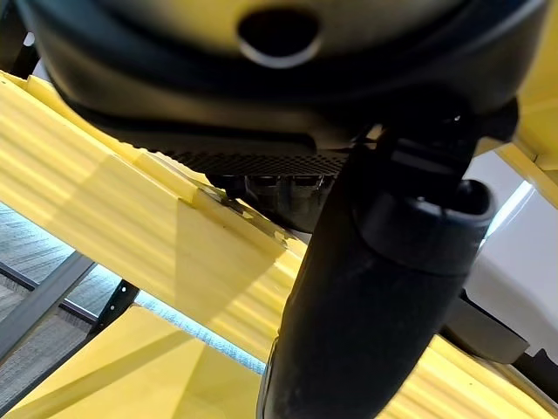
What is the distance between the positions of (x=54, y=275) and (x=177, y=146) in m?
0.449

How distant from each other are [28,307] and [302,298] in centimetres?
45.4

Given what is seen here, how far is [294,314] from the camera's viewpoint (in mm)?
79

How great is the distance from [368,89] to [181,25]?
3.5 centimetres

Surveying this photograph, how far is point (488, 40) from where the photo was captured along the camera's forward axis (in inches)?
1.87

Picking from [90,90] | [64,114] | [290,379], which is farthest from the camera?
[64,114]

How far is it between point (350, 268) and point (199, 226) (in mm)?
77

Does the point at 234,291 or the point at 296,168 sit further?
the point at 234,291

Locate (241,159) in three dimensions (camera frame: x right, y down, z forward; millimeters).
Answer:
(-15, -18, 78)

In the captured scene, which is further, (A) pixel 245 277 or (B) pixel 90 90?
(A) pixel 245 277

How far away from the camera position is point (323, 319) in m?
0.071

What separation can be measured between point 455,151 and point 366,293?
0.126 feet

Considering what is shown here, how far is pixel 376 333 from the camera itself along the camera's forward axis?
67 mm

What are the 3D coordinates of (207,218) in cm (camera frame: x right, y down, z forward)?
(-3.8, -0.1, 11.8)

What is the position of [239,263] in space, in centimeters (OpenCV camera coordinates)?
(-2.4, 2.0, 12.2)

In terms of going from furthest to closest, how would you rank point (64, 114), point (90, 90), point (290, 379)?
point (64, 114) → point (290, 379) → point (90, 90)

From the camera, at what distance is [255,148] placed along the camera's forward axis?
0.063m

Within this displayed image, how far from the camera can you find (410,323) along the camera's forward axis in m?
0.065

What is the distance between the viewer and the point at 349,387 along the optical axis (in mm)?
72

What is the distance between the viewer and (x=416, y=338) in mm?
67

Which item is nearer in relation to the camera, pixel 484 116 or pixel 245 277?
pixel 484 116

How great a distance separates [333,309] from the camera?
7.0 cm

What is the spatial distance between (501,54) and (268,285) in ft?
0.357
